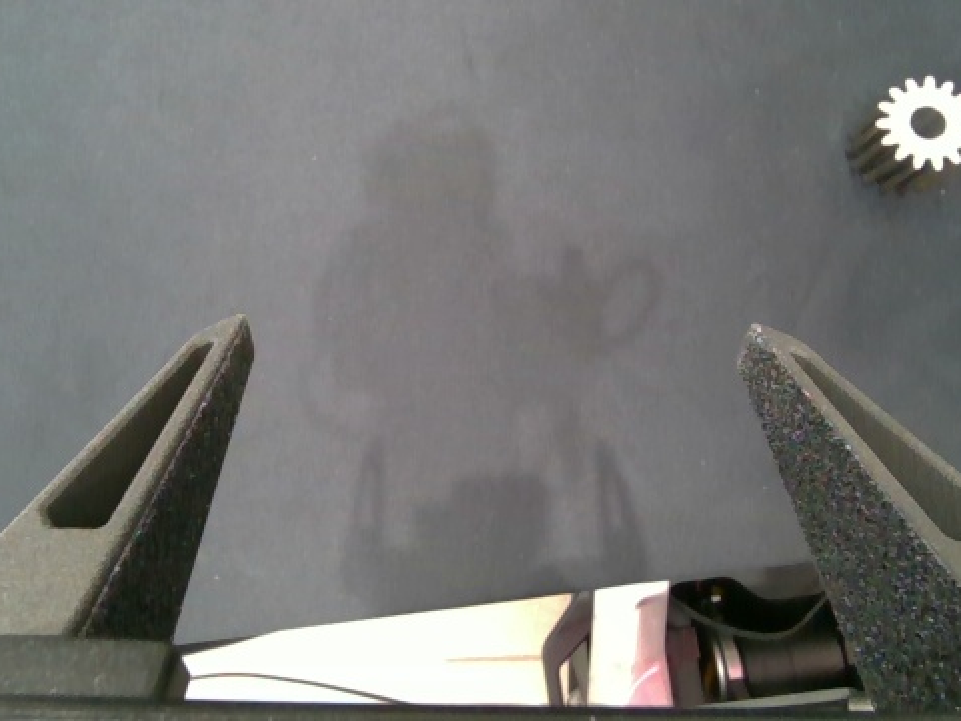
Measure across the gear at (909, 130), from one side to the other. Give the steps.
Actual size ~ 3.8 cm
Opposite edges: (881, 102), (946, 167)
Size in pixels = sqrt((946 - 881)**2 + (167 - 102)**2) = 92 px
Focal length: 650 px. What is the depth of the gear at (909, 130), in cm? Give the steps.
Depth = focal length * actual size / size in pixels = 650 * 3.8 / 92 = 26.8 cm
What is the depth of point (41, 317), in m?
0.31
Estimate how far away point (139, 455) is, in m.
0.09
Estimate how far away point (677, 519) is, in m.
0.28
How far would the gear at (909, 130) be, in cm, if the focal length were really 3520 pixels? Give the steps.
Depth = focal length * actual size / size in pixels = 3520 * 3.8 / 92 = 145.4 cm
